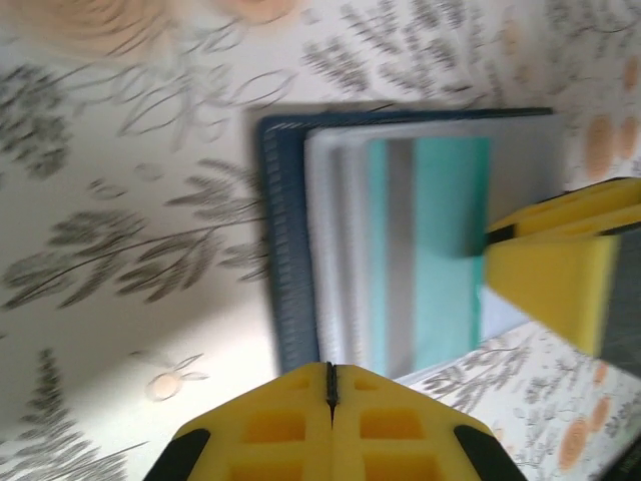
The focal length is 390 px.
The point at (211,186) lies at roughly 11 cm from the camera.
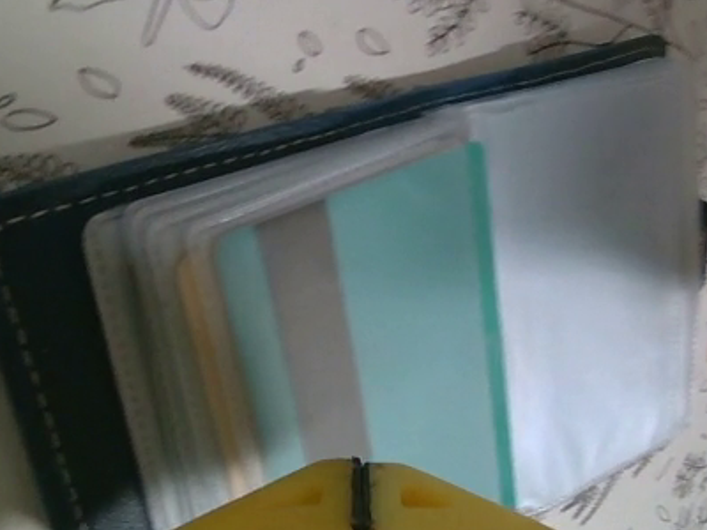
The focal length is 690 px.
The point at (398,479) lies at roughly 8 cm from the camera.
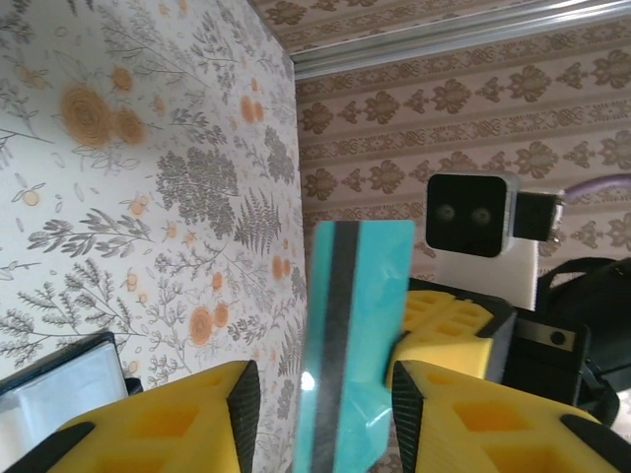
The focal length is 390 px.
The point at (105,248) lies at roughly 29 cm from the camera.
